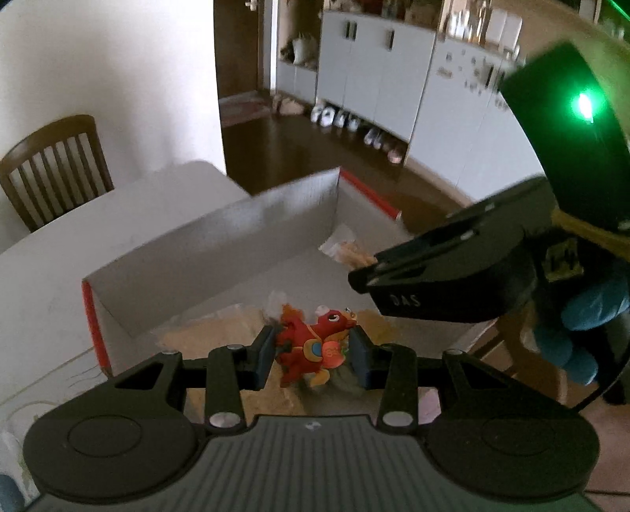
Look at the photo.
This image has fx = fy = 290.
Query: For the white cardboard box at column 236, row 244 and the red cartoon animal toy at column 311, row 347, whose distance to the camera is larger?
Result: The white cardboard box.
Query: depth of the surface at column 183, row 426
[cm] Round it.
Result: Around 5 cm.
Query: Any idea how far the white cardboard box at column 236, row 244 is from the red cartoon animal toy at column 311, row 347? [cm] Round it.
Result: Around 17 cm.
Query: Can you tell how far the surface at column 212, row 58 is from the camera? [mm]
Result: Around 888 mm.
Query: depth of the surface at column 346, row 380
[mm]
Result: Around 250 mm.
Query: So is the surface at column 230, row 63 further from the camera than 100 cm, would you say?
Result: Yes.
